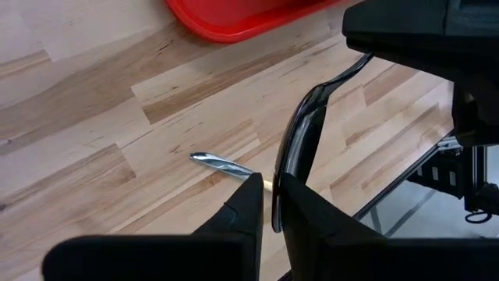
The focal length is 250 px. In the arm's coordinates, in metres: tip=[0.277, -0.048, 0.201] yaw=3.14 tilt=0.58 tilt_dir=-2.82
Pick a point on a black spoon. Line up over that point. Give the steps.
Black spoon: at (300, 133)
Going straight down, the gripper lands at: (164, 133)
Error right in the image ≈ 0.015 m
Error up in the image ≈ 0.022 m
Image right, in the arm's axes = (cos(yaw), sin(yaw)) = (cos(3.14), sin(3.14)) = (-1.000, 0.002)
Image up, in the arm's axes = (-sin(yaw), cos(yaw)) = (-0.002, -1.000)
Move = error right × image right + error up × image up = 0.015 × (-1.000, 0.002) + 0.022 × (-0.002, -1.000) = (-0.015, -0.022) m
New position = tip + move = (0.277, -0.048) + (-0.015, -0.022) = (0.262, -0.070) m
Length of the move = √((-0.015)² + (-0.022)²) = 0.027 m
Lined up already (within 0.02 m)? 0.027 ≥ 0.02, so no
